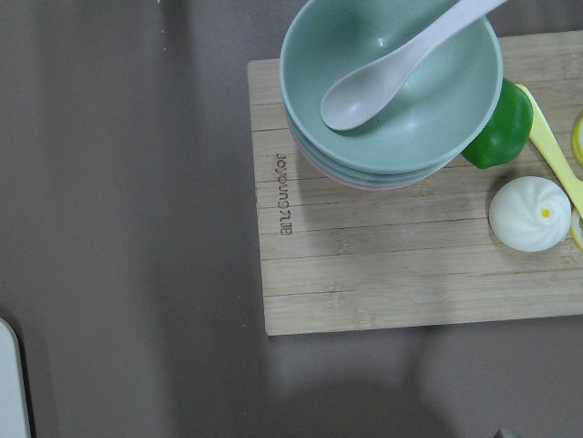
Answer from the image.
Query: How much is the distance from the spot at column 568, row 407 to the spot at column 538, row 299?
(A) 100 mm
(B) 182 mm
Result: A
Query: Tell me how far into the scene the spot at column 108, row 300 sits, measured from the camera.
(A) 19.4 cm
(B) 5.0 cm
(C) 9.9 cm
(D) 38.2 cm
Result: D
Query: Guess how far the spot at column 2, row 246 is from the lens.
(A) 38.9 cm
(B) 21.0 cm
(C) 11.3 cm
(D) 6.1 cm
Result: A
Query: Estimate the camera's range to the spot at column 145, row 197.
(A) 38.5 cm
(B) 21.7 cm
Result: A
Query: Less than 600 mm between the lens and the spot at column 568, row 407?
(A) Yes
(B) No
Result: A
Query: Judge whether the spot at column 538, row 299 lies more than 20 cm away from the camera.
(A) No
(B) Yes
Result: B
